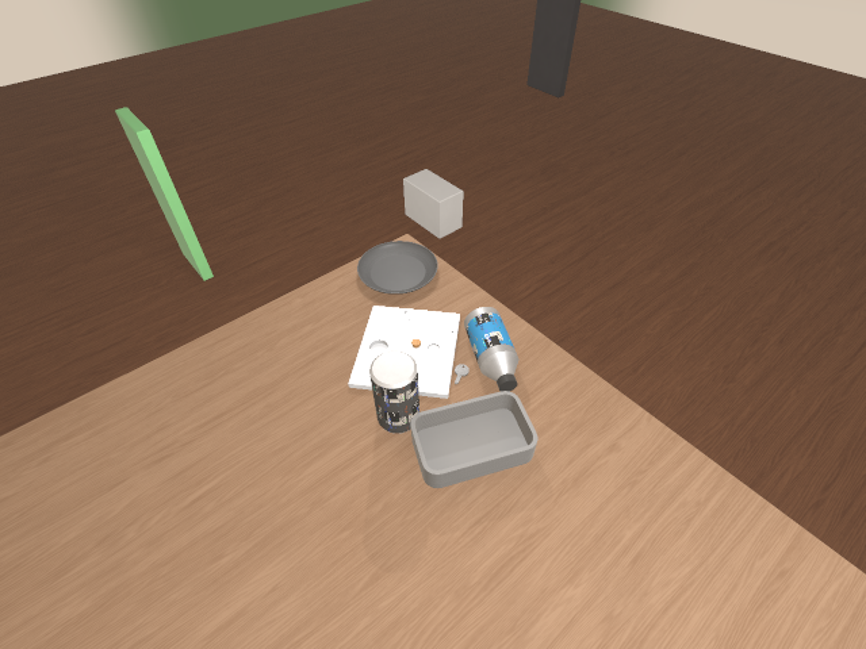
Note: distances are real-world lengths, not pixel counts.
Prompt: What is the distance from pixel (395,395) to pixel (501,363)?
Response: 188 mm

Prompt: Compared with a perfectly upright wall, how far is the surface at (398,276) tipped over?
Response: 90°

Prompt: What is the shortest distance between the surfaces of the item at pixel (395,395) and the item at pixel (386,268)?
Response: 225 mm

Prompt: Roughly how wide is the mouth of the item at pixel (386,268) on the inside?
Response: 156 mm

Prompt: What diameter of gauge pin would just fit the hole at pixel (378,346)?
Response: 32 mm

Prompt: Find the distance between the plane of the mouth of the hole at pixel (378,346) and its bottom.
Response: 10 mm

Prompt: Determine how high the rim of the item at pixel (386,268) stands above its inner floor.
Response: 17 mm

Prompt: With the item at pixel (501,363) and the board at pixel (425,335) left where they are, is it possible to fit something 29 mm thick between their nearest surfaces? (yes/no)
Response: no

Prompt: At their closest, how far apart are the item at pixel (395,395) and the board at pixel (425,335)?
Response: 10 mm

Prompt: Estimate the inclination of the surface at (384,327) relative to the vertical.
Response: 90°

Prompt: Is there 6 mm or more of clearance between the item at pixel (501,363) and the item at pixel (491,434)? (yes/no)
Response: yes

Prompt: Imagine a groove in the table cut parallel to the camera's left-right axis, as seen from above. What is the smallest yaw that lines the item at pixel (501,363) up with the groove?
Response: 78°

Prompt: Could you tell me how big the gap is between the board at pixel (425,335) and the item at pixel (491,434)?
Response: 38 mm

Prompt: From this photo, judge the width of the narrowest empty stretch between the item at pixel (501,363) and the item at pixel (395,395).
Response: 113 mm

